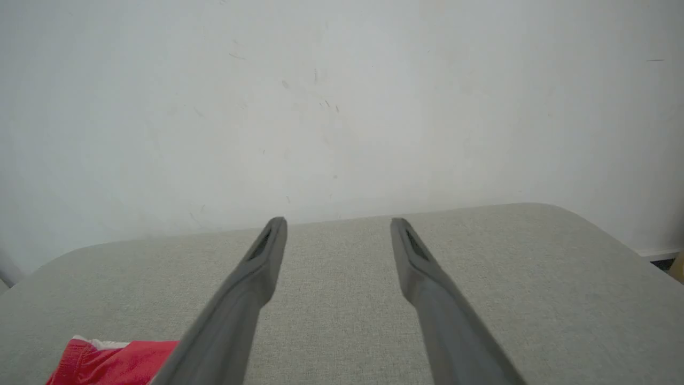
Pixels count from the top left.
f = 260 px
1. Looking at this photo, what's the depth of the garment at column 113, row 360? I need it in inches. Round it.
9 in
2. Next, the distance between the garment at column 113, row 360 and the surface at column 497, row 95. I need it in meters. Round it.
0.70 m
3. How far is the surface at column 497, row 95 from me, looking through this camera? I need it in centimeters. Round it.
52 cm
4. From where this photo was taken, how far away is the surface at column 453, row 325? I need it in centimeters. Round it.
7 cm
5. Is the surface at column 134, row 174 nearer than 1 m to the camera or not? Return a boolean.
True
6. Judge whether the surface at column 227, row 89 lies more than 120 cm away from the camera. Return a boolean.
False
